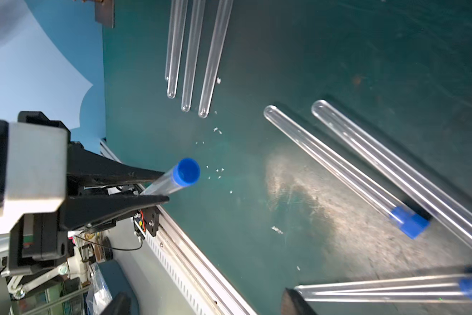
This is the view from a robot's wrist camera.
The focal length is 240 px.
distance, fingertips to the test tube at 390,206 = 7 inches
